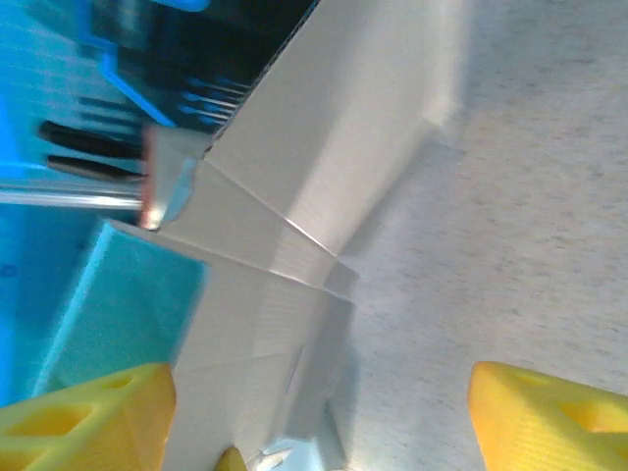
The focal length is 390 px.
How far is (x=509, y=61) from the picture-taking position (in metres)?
0.28

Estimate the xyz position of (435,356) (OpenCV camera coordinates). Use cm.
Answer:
(10.4, 10.2, 33.3)

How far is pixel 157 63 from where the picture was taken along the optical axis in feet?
1.91

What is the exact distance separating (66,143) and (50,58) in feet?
0.58

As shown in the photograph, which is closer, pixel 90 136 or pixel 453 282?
pixel 453 282

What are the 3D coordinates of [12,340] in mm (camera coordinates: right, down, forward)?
(-592, 196, 742)

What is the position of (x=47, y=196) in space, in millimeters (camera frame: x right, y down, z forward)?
(-585, -93, 830)

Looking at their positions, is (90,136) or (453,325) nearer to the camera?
(453,325)

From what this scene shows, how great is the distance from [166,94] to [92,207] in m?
0.39

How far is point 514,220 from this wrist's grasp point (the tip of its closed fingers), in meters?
0.23

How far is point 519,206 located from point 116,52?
0.57 m

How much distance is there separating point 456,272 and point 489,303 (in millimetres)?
37

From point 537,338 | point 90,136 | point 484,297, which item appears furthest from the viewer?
point 90,136

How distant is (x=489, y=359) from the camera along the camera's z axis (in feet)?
0.94

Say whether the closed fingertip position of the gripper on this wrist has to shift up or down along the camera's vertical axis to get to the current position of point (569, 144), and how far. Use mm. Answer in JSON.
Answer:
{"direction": "up", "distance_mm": 94}

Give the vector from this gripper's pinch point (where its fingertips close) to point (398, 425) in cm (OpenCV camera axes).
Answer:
(8.0, 14.6, 27.8)

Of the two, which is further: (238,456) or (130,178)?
(130,178)

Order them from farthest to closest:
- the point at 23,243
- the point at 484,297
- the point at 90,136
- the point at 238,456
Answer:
the point at 23,243, the point at 90,136, the point at 484,297, the point at 238,456

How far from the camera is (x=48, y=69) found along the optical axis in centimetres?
56.2

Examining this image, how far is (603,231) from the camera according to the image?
0.22m

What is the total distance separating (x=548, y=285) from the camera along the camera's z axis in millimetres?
249

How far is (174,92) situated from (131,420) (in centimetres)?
67.1

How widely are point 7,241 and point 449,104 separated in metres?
0.90

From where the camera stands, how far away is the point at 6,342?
0.74 meters

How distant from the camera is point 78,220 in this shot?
34.13 inches

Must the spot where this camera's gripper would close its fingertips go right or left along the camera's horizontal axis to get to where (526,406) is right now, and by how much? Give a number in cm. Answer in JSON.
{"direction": "right", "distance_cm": 3.7}

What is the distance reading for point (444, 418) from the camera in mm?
322
